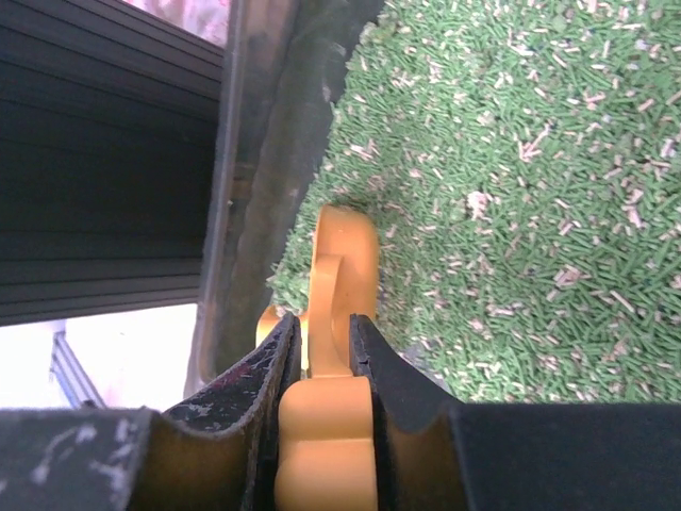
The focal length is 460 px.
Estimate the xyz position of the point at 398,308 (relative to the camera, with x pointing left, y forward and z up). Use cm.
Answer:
(-3.1, 24.4, -2.8)

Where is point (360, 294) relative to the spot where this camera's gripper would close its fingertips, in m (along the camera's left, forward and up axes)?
(-0.012, 0.046, 0.005)

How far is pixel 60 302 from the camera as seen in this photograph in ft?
0.83

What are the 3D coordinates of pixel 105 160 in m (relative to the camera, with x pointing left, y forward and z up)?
(0.118, 0.231, 0.048)

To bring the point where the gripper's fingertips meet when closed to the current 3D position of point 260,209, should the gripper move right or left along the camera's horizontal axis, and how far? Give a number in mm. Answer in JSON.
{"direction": "left", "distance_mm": 43}

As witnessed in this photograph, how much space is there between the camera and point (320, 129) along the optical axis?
274 millimetres

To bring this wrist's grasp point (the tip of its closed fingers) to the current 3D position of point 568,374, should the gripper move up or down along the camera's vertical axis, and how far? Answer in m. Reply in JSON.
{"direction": "down", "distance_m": 0.026}

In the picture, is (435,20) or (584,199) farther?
(435,20)

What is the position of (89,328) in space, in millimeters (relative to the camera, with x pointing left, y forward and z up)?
(370, 675, -108)

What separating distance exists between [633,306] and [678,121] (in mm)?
65

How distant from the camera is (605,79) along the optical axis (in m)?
0.17

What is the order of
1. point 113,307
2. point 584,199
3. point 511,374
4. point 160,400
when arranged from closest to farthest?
point 584,199 < point 511,374 < point 113,307 < point 160,400

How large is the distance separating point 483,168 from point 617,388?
0.11 meters

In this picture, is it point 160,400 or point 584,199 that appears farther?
point 160,400

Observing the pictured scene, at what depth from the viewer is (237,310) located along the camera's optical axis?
27.9cm

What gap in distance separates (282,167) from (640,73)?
180 mm

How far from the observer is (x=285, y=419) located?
81 millimetres

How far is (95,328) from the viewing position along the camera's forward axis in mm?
659

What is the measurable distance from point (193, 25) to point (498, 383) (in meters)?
0.34

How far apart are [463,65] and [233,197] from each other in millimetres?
133

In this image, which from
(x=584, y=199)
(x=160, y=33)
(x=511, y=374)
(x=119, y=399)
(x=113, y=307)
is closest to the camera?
(x=584, y=199)

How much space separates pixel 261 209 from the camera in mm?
271

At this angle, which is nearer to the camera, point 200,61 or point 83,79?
point 83,79

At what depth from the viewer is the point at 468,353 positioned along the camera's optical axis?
0.21 meters

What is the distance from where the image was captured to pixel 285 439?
0.08 metres

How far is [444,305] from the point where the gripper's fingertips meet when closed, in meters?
0.09

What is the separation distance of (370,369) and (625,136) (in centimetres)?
13.7
